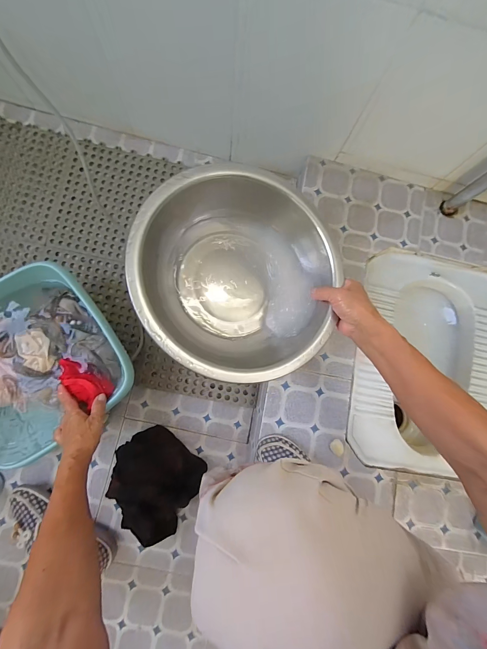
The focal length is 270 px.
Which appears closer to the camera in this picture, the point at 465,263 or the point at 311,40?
the point at 311,40

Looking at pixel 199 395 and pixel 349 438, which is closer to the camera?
pixel 349 438

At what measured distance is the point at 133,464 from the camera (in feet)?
1.84

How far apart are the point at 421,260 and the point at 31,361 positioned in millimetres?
888

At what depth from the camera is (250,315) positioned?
0.51m

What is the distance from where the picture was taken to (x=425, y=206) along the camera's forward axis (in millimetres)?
672

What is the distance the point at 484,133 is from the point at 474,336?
0.43m

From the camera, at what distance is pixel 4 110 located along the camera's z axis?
70.0 centimetres

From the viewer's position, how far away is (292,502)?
0.631ft

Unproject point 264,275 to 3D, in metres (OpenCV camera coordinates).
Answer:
(0.039, -0.090, 0.504)

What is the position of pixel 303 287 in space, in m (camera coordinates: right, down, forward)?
(0.106, -0.066, 0.484)

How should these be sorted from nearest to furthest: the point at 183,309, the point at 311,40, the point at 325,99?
1. the point at 183,309
2. the point at 311,40
3. the point at 325,99

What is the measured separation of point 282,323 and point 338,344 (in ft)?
0.61

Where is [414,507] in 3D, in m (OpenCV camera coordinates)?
(0.358, 0.382, 0.572)

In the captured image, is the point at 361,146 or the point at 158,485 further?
the point at 361,146

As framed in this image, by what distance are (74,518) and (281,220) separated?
1.730 ft

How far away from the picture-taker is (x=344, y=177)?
25.99 inches

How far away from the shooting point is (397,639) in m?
0.19

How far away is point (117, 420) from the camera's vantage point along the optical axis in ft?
2.08

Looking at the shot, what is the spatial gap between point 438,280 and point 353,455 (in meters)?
0.46

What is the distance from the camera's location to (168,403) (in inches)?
25.62

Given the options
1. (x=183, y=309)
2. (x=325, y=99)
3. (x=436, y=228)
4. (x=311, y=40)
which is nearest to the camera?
(x=183, y=309)

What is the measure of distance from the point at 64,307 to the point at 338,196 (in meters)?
0.66
